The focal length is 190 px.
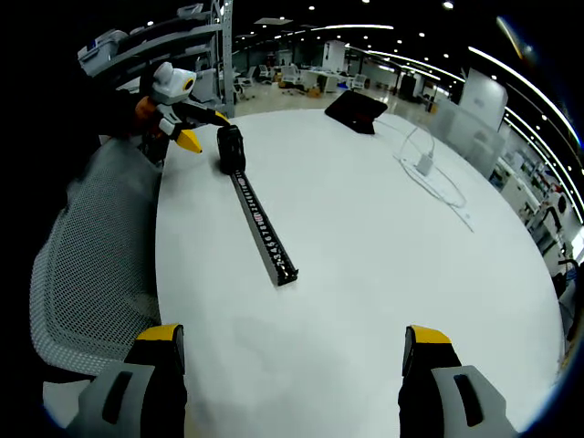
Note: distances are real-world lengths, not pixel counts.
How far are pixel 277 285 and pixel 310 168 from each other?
0.239m

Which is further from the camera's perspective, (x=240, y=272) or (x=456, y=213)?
(x=456, y=213)

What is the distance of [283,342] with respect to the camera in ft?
0.571

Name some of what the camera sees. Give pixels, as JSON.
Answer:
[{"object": "grey mesh chair", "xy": [82, 269]}]

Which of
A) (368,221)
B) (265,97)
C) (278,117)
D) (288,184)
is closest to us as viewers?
(368,221)

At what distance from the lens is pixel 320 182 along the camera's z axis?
1.085 ft

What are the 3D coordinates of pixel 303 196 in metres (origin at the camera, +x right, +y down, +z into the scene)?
(0.016, -0.058, 0.306)

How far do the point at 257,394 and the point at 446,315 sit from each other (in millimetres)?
254

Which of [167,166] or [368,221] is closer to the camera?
[368,221]

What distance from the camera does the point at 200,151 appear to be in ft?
0.820

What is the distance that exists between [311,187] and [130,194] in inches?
13.23

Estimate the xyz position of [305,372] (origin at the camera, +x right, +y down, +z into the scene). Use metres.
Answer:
(0.012, 0.138, 0.155)

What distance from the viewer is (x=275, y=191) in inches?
12.26

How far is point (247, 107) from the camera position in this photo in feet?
9.132

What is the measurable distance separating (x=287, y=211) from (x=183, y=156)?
316 mm

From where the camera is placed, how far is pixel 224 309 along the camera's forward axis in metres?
0.191

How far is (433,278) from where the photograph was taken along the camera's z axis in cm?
22.1

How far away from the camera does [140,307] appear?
0.578 ft
